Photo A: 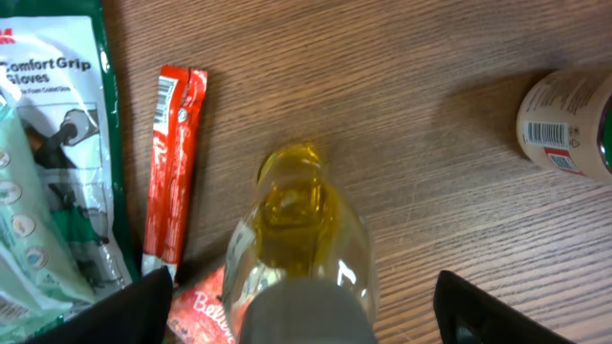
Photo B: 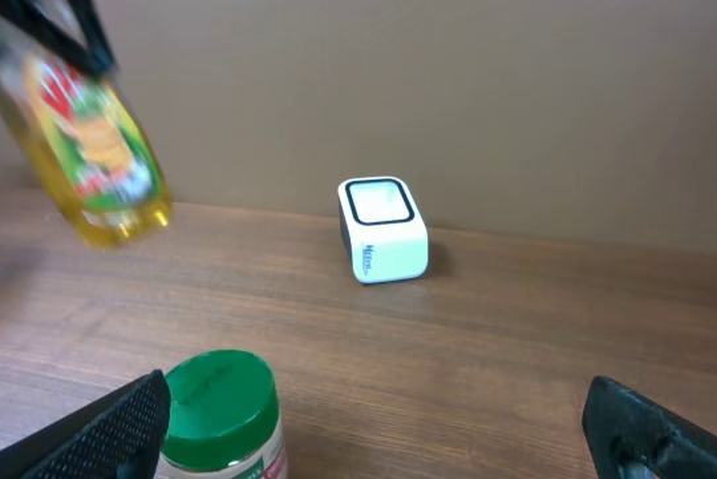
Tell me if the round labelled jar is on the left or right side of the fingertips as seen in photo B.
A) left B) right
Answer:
A) left
